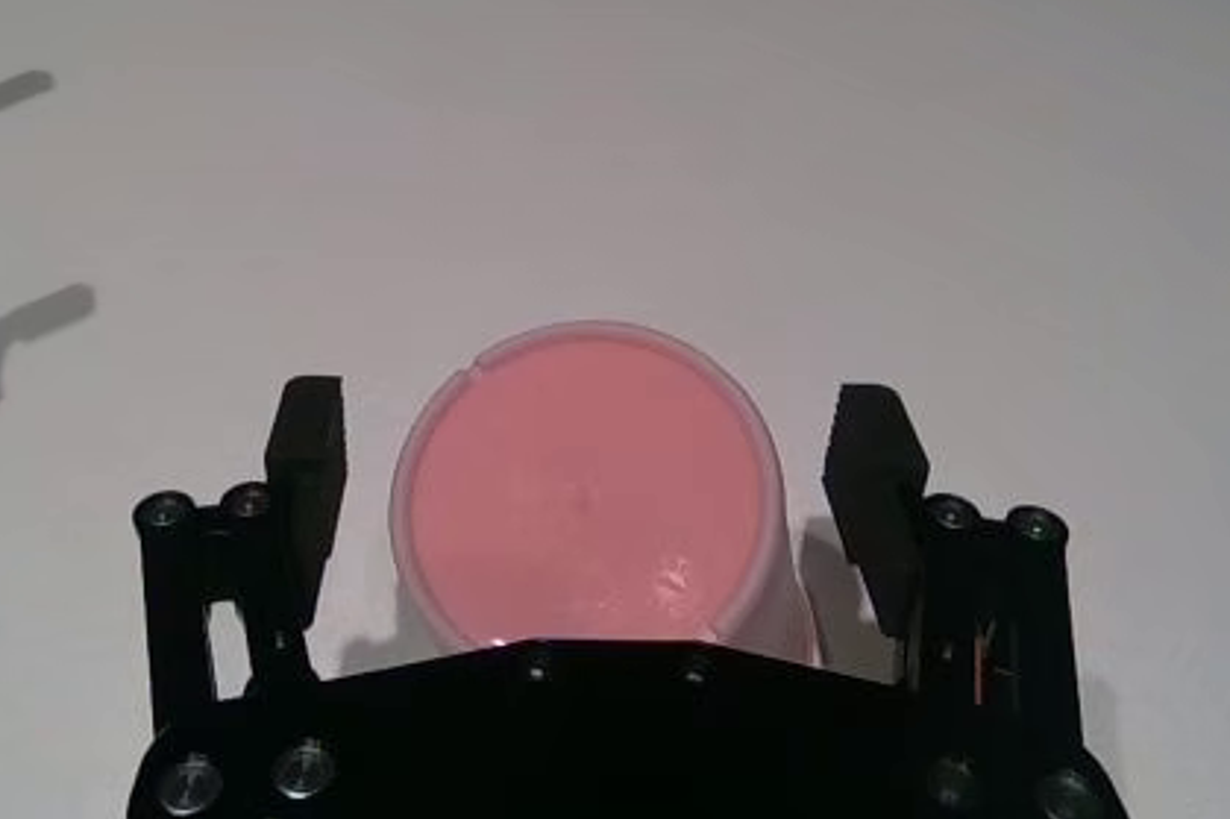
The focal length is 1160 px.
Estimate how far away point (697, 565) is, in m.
0.149
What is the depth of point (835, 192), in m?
0.272
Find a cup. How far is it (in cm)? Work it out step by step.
Location: (585, 488)
Opposite edges: (395, 479), (785, 496)
Apparent size = sqrt((785 - 395)^2 + (496 - 479)^2) = 390 px
True size: about 5.3 cm
Depth = focal length * true size / apparent size = 1160 * 5.3 / 390 = 15.8 cm
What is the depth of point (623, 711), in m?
0.109
